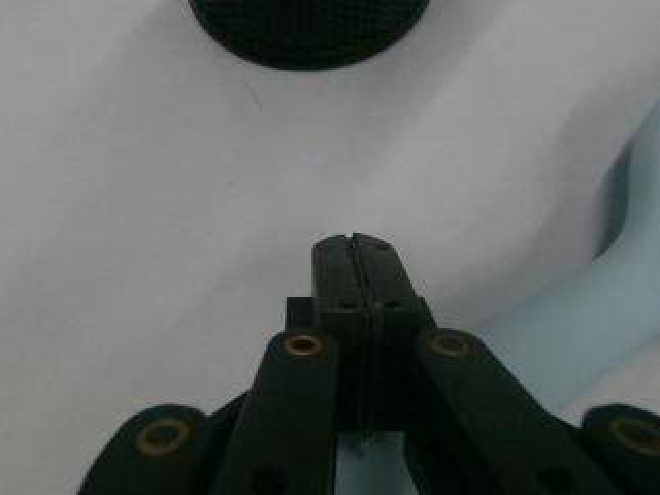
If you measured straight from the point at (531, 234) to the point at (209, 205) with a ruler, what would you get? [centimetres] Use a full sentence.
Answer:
The direct distance between the point at (531, 234) and the point at (209, 205) works out to 8.8 cm.
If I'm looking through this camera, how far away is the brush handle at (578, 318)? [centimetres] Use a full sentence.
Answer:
The z-distance from the camera to the brush handle at (578, 318) is 10.1 cm.
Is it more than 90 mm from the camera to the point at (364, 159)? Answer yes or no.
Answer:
yes
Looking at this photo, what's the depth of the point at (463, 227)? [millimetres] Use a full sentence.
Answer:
The camera sees the point at (463, 227) at a depth of 123 mm.
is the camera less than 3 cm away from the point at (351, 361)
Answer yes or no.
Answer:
no
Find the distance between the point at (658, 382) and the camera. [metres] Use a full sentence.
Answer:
From where the picture was taken, the point at (658, 382) is about 0.112 m away.
